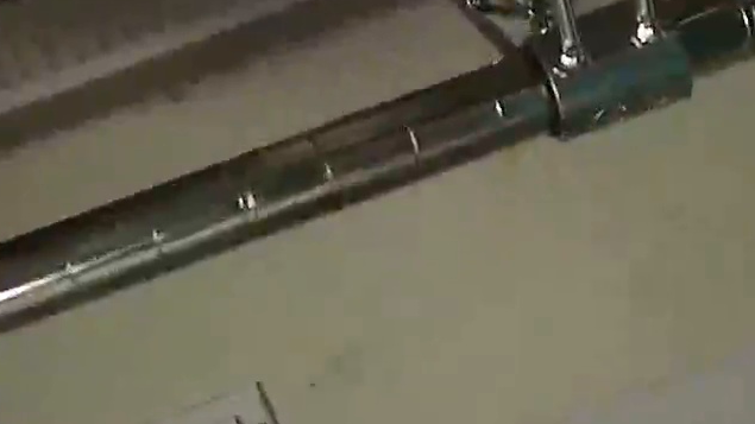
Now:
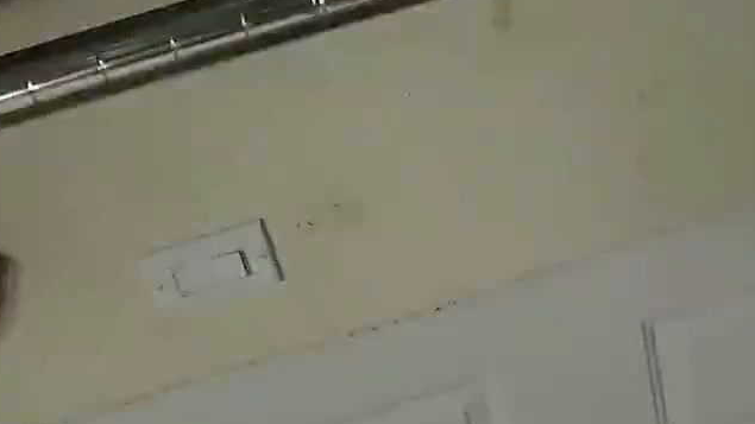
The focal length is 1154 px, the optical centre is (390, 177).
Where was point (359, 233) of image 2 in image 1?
[367, 389]
